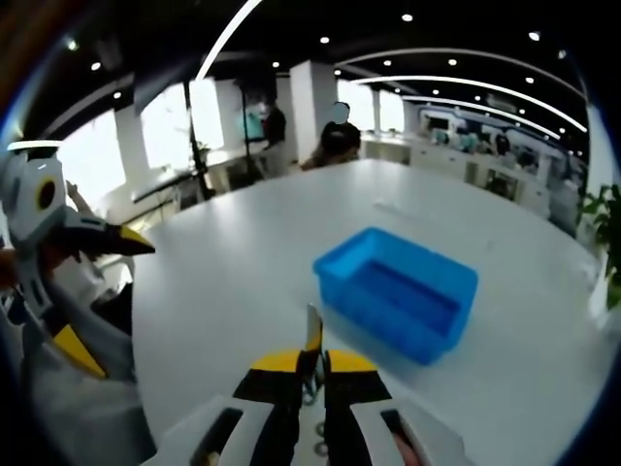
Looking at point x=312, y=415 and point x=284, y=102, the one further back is point x=284, y=102.
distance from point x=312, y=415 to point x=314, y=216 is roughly 389 mm
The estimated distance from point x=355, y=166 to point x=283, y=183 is 393 mm.
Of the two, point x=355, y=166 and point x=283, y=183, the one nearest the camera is point x=283, y=183.
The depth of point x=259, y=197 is 607 mm.
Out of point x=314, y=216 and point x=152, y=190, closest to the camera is point x=314, y=216.
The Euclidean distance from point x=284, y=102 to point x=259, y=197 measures 4249 mm.
